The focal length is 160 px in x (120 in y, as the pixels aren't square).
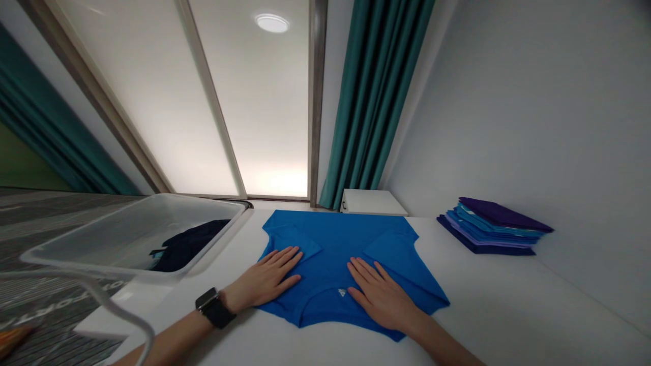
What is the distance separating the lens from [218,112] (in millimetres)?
1329

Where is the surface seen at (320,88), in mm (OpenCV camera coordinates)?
(-35, -896, 1107)

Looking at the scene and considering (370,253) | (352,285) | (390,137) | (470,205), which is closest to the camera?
(352,285)

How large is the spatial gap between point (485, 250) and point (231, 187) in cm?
216.7

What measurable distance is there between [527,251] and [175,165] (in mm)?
2648

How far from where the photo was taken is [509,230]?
1.473ft

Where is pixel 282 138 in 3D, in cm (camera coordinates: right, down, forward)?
(-38.9, -56.5, 145.6)

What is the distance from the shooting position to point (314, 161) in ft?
4.848

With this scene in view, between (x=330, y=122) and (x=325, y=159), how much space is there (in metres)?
0.382

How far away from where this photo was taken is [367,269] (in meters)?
0.385

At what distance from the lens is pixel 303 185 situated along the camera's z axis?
185.9 cm

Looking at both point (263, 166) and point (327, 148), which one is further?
point (263, 166)

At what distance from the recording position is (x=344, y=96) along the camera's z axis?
1014 millimetres

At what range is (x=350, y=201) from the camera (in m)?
1.270

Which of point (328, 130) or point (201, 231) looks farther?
point (328, 130)

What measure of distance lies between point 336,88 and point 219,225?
120.7 cm

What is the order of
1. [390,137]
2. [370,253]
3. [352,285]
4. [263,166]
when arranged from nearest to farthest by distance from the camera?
[352,285] → [370,253] → [390,137] → [263,166]

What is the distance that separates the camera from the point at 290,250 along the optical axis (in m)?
0.428

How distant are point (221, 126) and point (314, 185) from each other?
1092mm

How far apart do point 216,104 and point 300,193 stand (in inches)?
53.09

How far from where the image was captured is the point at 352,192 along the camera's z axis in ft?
4.577

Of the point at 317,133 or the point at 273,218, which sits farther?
the point at 317,133

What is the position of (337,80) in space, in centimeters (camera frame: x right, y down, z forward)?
(7.8, -86.4, 98.8)
